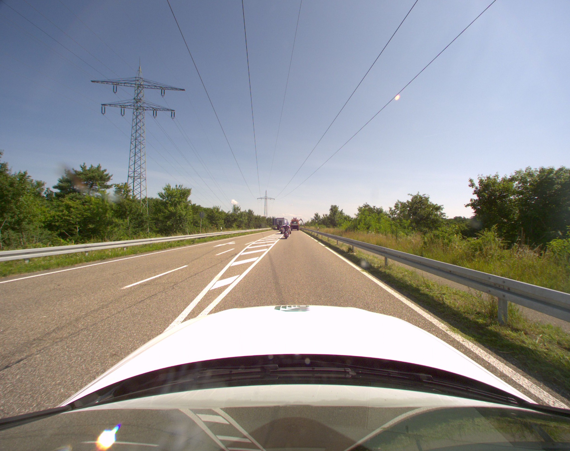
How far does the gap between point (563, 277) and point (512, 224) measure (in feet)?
45.7

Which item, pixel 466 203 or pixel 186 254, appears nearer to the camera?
pixel 186 254

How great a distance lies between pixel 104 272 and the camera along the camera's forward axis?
7.18 metres

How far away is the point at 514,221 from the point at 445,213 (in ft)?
30.4

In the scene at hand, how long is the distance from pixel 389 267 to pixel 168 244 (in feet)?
45.0

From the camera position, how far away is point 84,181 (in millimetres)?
34109

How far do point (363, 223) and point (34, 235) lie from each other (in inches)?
1165

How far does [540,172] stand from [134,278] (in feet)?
68.5

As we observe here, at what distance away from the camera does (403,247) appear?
12305 millimetres

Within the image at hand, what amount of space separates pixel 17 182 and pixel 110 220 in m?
9.33

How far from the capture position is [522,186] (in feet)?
42.7

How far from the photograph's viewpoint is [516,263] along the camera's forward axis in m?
6.30

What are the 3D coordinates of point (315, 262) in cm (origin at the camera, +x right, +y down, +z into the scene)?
(108, 152, 862)

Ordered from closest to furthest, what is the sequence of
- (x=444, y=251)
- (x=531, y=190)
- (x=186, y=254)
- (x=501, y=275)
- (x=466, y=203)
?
(x=501, y=275) → (x=444, y=251) → (x=186, y=254) → (x=531, y=190) → (x=466, y=203)

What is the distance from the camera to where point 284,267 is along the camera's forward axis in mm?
7632

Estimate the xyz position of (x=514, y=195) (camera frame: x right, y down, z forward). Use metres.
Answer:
(15.97, -2.02, 15.13)

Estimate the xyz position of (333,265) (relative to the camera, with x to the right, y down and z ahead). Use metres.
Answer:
(1.64, 1.50, 7.82)

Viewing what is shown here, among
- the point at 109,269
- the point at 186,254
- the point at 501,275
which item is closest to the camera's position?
the point at 501,275

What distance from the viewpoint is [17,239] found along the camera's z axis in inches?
478

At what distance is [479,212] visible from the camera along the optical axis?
55.5 feet

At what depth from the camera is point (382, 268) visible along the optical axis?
6.96 m

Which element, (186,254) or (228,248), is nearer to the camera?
(186,254)

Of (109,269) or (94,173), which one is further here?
(94,173)
